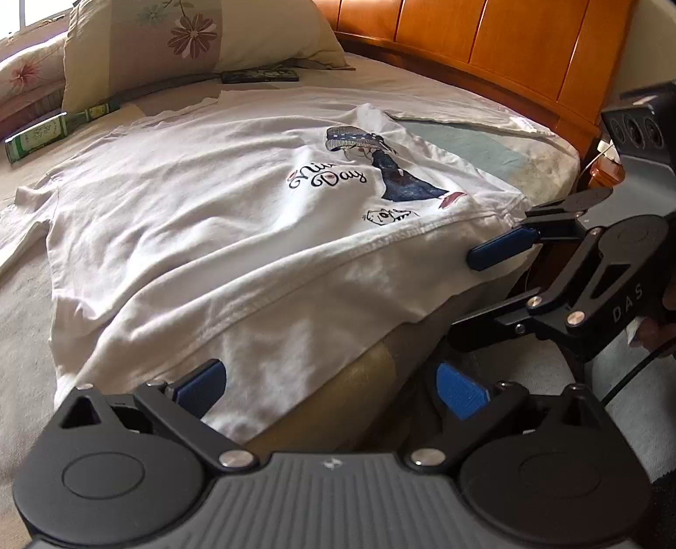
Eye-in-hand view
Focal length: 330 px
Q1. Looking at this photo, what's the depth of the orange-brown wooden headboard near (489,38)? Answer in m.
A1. I'd estimate 0.610 metres.

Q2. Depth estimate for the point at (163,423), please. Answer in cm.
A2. Roughly 6.9 centimetres.

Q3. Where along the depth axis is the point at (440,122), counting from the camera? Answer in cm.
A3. About 46.3 centimetres.

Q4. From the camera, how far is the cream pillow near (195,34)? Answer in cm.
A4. Close to 48.1 centimetres.

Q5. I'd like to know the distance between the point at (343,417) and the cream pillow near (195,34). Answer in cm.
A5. Roughly 71.2 centimetres.

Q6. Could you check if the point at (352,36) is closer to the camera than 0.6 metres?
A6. No

